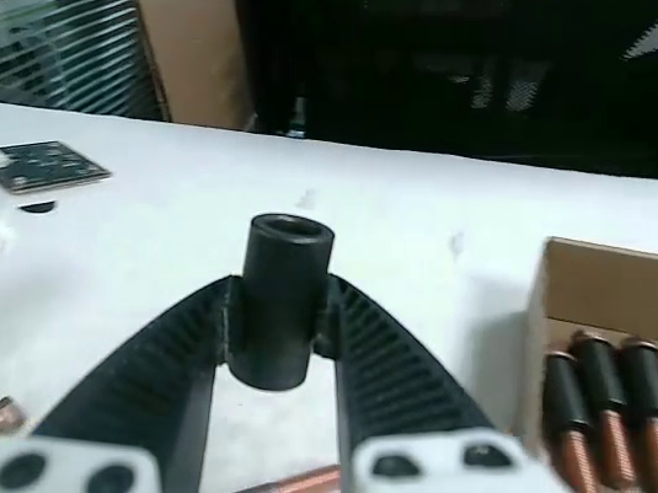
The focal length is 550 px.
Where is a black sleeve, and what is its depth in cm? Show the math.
Pixel: (287, 251)
Opposite edges: (268, 390), (284, 215)
Size in pixels = sqrt((284 - 268)**2 + (390 - 215)**2) = 176 px
True size ~ 4.1 cm
Distance = focal length * true size / size in pixels = 550 * 4.1 / 176 = 12.8 cm
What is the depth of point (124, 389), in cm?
9.1
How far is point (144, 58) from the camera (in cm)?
112.2
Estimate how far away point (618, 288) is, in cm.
27.5
